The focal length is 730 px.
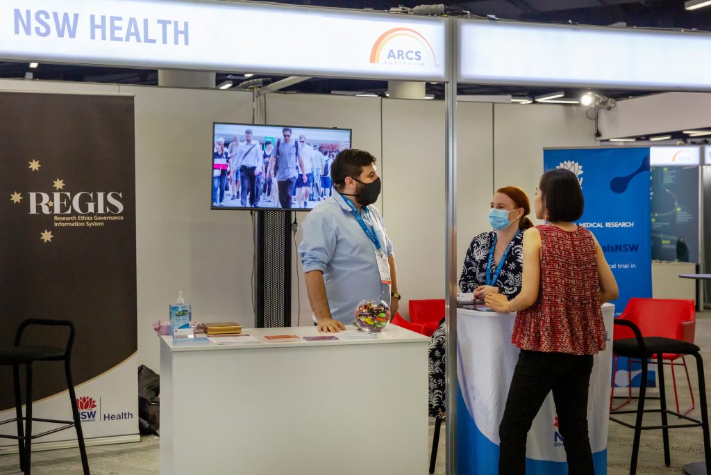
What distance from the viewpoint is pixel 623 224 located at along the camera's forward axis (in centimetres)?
595

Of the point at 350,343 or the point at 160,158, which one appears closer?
the point at 350,343

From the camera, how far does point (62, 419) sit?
4629mm

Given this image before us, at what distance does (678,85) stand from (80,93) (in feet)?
11.5

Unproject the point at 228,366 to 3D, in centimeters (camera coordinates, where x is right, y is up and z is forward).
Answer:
(-49, -49, 279)

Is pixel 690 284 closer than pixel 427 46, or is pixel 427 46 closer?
pixel 427 46

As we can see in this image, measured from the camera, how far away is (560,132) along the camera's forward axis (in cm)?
668

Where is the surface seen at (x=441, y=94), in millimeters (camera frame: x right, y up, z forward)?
(1615, 2681, 13703)

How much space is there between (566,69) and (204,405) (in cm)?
202

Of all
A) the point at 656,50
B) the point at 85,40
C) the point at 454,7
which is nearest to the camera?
the point at 85,40

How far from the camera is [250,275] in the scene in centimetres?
582

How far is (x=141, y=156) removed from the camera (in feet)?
18.3

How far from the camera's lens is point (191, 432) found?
107 inches

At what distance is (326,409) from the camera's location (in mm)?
2908

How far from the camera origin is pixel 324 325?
3.18m

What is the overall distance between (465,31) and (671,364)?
3.16 metres

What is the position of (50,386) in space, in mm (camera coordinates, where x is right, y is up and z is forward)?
(-1933, -941, 4609)

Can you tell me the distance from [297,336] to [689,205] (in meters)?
10.8

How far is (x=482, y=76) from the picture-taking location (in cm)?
301

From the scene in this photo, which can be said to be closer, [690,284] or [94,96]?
[94,96]

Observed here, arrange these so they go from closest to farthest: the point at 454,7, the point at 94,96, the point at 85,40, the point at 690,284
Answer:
1. the point at 85,40
2. the point at 94,96
3. the point at 454,7
4. the point at 690,284

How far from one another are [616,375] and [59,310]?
4.25 metres

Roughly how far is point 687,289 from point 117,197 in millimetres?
9490
